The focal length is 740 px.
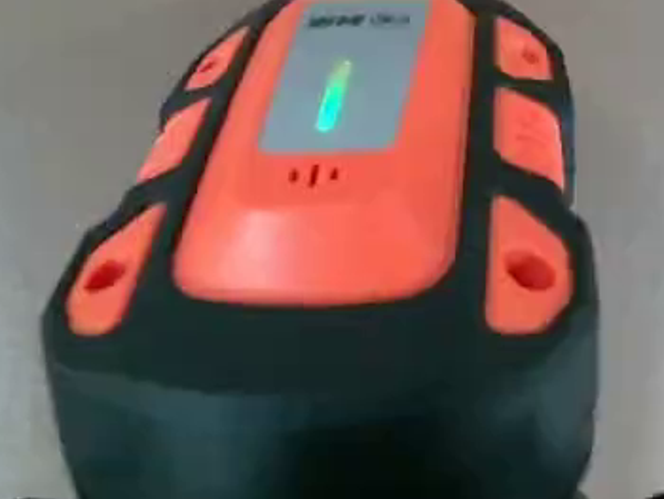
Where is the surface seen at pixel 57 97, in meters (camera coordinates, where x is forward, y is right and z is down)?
(0.168, -0.060, -0.034)

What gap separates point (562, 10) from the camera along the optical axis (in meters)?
0.15

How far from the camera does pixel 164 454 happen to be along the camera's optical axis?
76mm

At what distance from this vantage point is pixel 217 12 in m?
0.16

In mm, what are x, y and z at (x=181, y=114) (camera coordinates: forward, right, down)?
(107, -21, -19)

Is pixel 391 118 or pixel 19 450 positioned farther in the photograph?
pixel 19 450

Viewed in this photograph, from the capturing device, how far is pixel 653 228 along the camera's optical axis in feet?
0.52

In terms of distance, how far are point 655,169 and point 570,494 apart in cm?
9.6

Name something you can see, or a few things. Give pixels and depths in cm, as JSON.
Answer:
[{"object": "barcode scanner", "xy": [332, 295], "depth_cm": 7.9}]

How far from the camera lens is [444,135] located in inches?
3.59

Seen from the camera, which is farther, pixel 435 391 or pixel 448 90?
pixel 448 90

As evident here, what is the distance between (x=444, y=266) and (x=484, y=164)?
17 millimetres

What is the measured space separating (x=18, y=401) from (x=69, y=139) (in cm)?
6.5

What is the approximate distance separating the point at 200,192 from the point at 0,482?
0.451ft

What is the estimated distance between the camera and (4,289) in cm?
18.2

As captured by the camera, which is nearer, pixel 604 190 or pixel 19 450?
pixel 604 190

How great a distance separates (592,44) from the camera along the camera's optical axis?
0.492 ft

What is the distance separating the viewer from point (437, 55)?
0.335 ft
